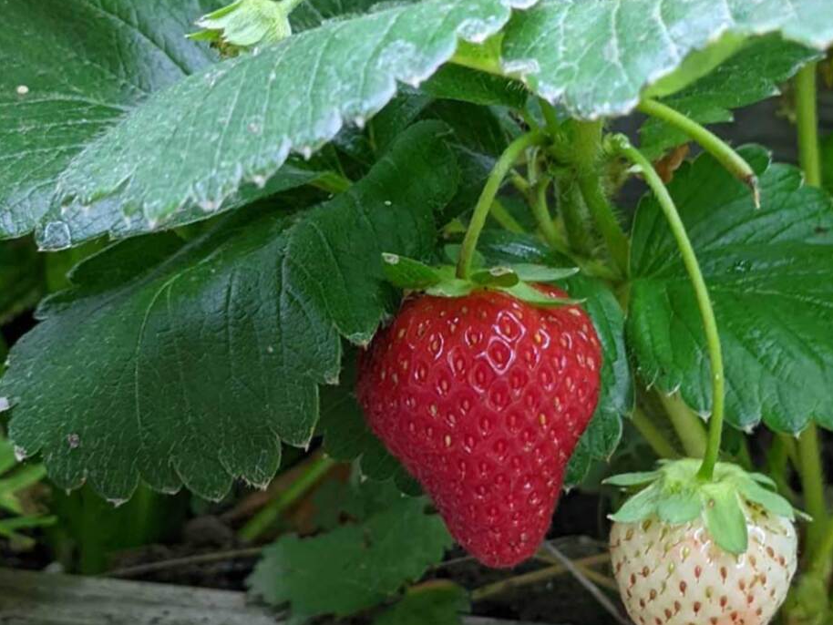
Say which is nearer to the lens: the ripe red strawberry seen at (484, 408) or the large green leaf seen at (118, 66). the ripe red strawberry
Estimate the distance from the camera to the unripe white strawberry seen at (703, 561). about 21 centimetres
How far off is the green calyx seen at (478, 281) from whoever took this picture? about 21 centimetres
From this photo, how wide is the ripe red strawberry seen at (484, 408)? about 3 centimetres
